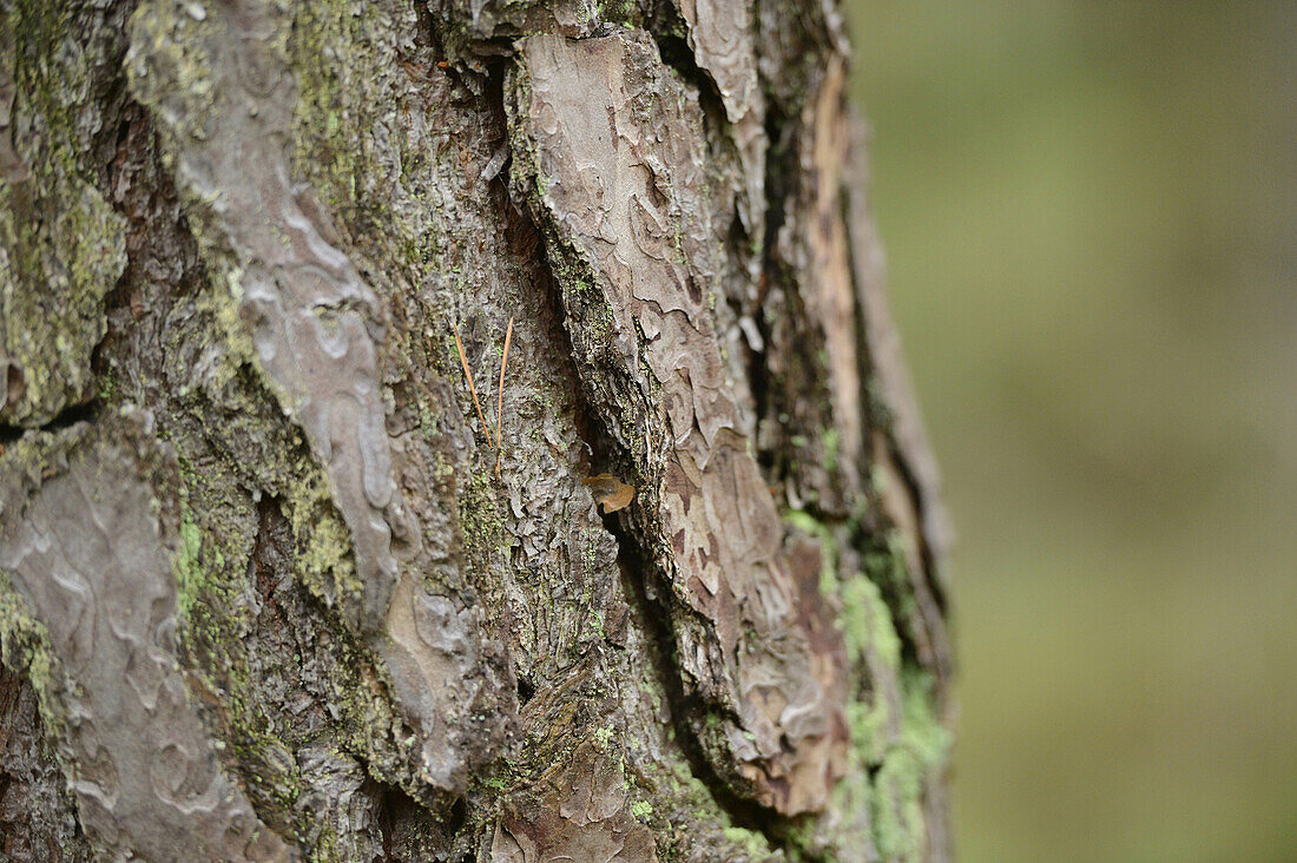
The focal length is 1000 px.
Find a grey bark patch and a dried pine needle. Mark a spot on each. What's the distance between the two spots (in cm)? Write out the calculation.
Grey bark patch: at (675, 401), depth ≈ 25.4 cm
Dried pine needle: at (471, 383), depth ≈ 24.1 cm
Gap across the image ≈ 5.0 cm
Depth gap = 25.4 − 24.1 = 1.3 cm
Distance = √(gap across the image² + depth gap²) = √(5.0² + 1.3²) = 5.2 cm
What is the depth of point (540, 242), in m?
0.243
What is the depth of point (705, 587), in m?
0.264
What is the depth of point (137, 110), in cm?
21.9
